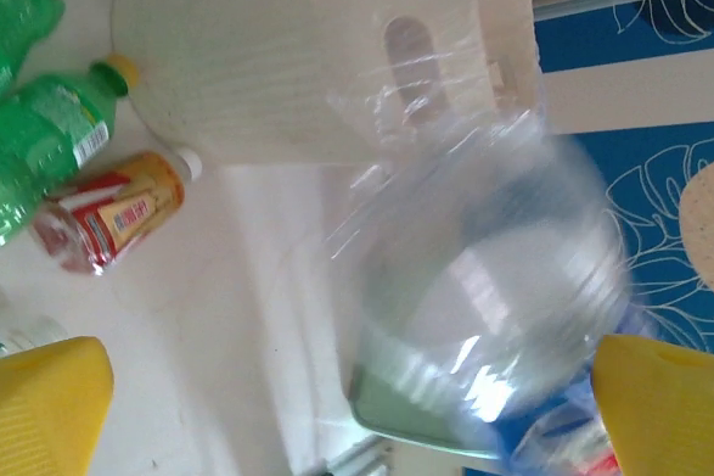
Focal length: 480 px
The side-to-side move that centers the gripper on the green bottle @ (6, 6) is 19.5 centimetres left.
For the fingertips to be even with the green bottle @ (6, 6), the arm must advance 21.8 centimetres.
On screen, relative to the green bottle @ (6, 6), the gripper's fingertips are lower.
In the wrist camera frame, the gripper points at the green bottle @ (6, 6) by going up.
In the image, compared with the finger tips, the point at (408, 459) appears lower.
